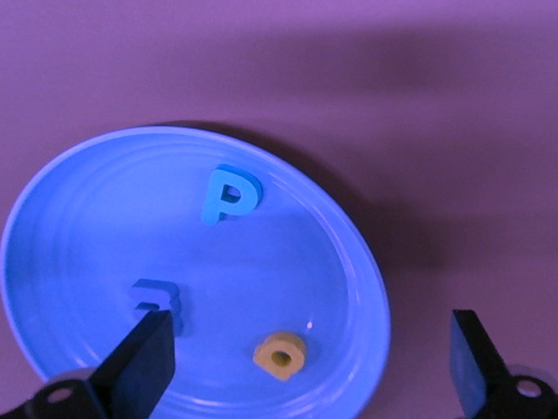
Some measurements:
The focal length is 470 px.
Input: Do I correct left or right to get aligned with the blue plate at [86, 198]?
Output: Left
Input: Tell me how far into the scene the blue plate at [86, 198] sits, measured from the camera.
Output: 234mm
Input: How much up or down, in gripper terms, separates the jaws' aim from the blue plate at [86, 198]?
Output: 28mm up
